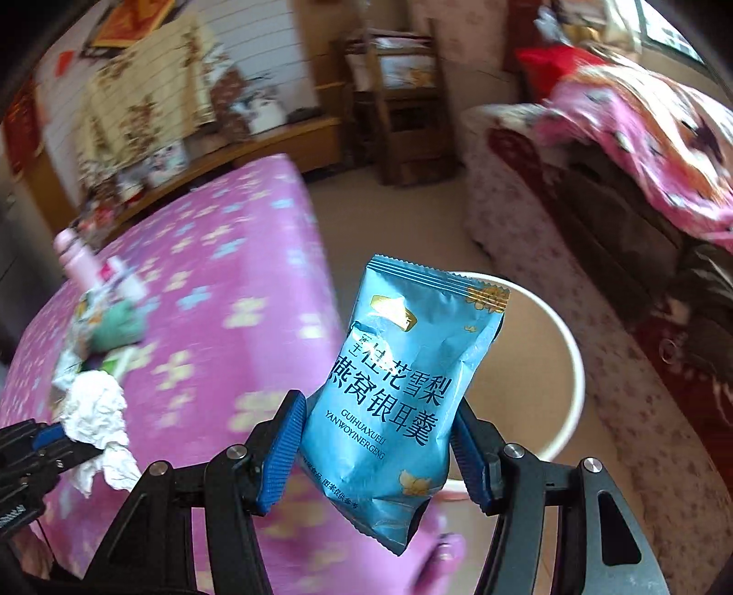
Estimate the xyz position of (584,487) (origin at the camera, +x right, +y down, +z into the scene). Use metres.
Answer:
(0.060, 0.045, 0.052)

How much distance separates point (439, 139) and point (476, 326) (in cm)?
141.1

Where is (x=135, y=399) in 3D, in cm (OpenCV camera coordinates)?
(-23.9, 7.6, 20.8)

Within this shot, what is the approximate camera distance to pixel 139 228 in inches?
22.23

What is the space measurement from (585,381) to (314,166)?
150.0 centimetres

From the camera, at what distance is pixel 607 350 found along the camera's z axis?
0.41 metres

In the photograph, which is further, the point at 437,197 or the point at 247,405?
the point at 437,197

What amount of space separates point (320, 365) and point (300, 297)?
3.11 inches

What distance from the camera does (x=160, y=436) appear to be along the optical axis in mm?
181

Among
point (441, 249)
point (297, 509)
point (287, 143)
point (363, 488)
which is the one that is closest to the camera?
point (363, 488)

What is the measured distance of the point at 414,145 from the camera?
1.14 metres

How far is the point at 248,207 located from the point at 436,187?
1119mm

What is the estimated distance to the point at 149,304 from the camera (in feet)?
1.00

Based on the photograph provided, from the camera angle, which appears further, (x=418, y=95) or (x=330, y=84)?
(x=330, y=84)

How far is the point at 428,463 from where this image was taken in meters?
0.09

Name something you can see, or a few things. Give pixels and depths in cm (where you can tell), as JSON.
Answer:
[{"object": "tissue", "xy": [94, 412]}, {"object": "blue snack packet", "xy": [403, 380], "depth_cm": 10.5}, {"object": "round white bin", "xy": [564, 362], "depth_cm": 27.2}]

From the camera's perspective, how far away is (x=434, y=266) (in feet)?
3.00

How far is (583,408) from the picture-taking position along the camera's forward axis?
527mm
